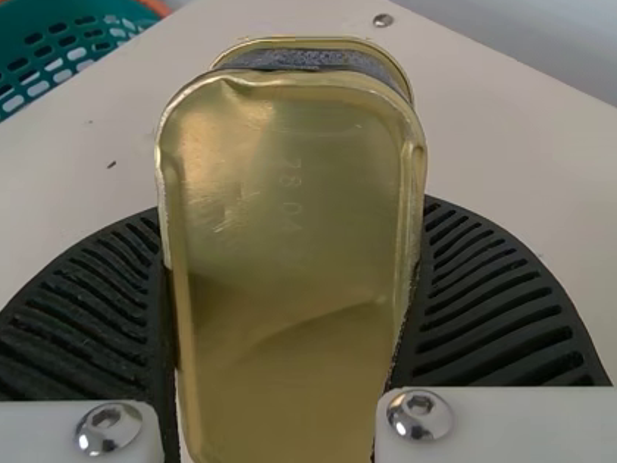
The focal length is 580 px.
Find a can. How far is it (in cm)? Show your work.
Location: (291, 152)
Edges: (165, 263), (416, 263)
Span in pixels = 416 - 165 = 251 px
True span ~ 4.4 cm
Depth = focal length * true span / span in pixels = 580 * 4.4 / 251 = 10.2 cm
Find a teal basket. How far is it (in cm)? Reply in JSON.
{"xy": [5, 58], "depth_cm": 69.5}
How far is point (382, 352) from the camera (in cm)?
10.4
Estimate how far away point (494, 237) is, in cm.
10.3
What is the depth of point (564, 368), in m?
0.08
